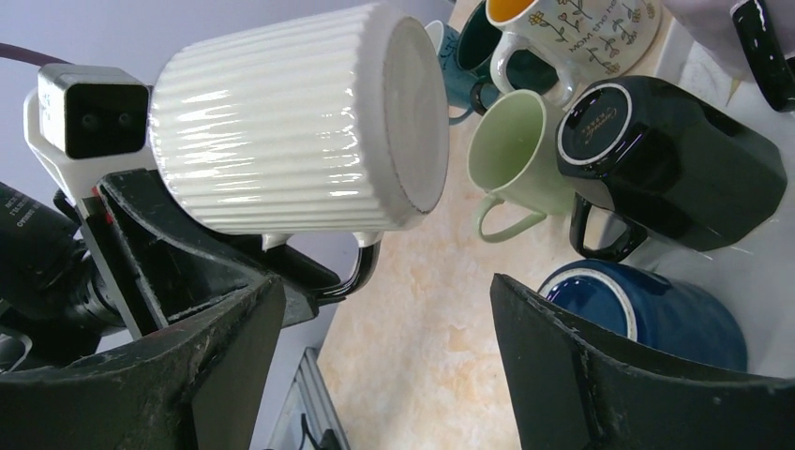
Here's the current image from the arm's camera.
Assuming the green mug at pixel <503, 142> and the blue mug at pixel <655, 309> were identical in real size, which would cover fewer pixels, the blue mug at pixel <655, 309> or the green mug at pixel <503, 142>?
The green mug
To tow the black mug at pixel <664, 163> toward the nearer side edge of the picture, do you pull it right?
Yes
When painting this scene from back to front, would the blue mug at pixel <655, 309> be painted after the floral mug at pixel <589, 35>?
Yes
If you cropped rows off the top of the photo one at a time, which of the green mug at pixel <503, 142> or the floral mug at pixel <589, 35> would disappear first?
The floral mug
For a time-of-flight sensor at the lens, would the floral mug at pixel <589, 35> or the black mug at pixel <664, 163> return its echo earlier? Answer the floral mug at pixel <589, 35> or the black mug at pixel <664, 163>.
The black mug
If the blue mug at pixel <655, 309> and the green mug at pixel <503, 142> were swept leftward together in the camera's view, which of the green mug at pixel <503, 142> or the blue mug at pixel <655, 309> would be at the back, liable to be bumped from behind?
The blue mug
